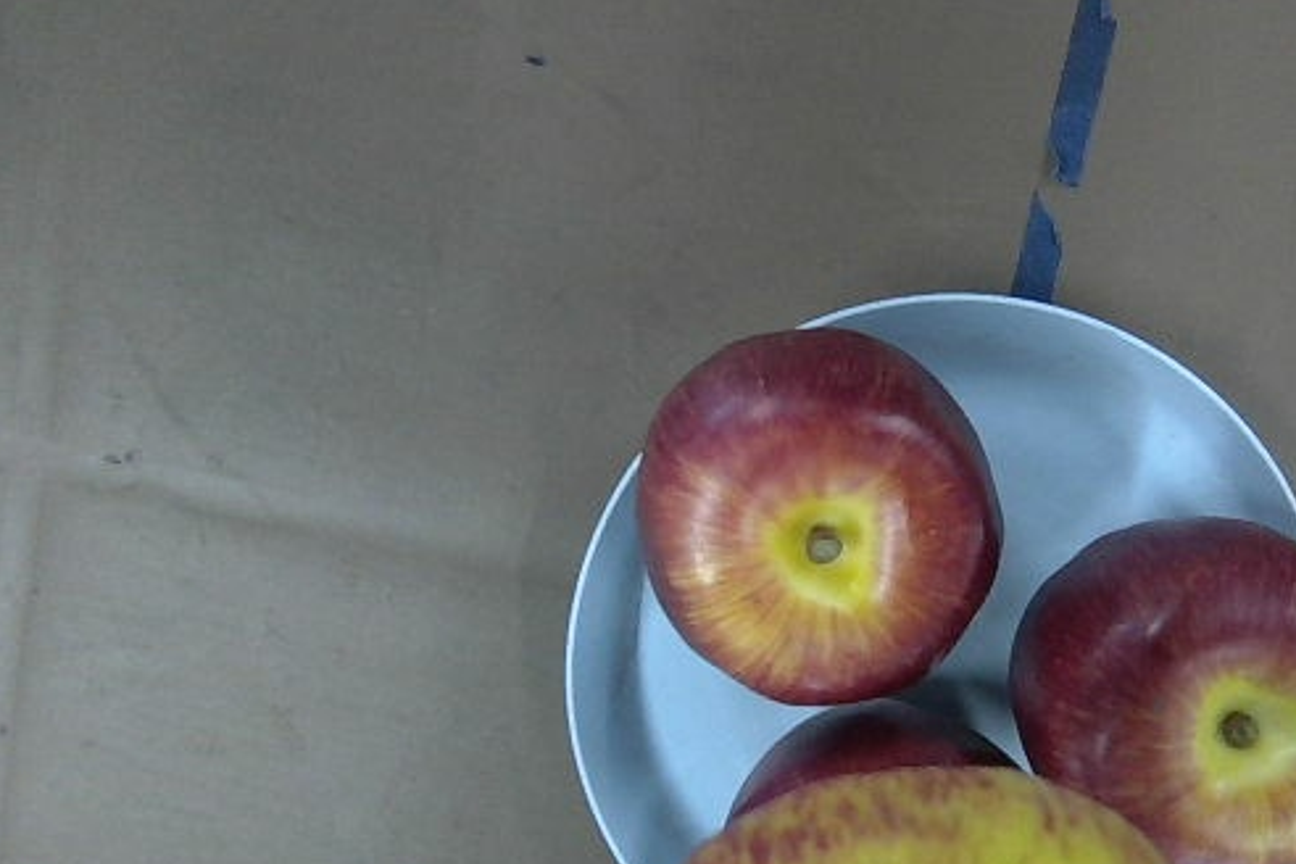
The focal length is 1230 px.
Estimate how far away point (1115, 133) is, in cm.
29.0
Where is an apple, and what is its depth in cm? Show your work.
Location: (820, 522)
Opposite edges: (819, 330), (819, 702)
Apparent size = 702 - 330 = 372 px
Actual size ≈ 7.3 cm
Distance = focal length * actual size / apparent size = 1230 * 7.3 / 372 = 24.1 cm
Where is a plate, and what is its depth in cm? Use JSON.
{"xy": [1099, 430], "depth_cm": 29.5}
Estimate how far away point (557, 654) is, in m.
0.311
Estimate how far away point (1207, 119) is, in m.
0.290
